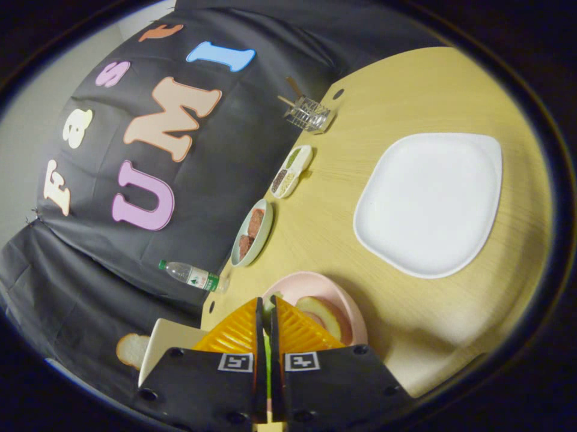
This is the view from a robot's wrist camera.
Depth of point (x=237, y=207) from the viewer? Answer in mm. Tell me briefly.
782 millimetres from the camera.
Which is nearest the camera out of point (x=308, y=342) and point (x=315, y=183)? Answer in a sentence.
That's point (x=308, y=342).
Range to point (x=360, y=247)? Answer in mm. Answer in a sentence.
I'd say 196 millimetres.
Now find how far point (x=237, y=207) is from point (x=360, y=247). Answer in mm. Tell me briefly.
~655 millimetres
